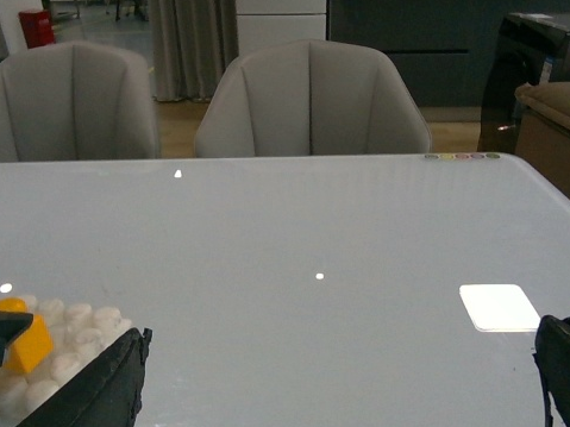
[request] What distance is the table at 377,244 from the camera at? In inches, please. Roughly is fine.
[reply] About 25 inches.
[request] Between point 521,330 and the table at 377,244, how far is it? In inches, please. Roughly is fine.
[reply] About 8 inches.
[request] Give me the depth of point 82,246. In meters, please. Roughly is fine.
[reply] About 0.63 meters.
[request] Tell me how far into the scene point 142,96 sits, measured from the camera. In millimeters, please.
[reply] About 978 millimeters.
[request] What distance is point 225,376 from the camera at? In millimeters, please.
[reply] About 425 millimeters.
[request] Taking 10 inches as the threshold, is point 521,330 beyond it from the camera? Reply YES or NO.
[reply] YES.
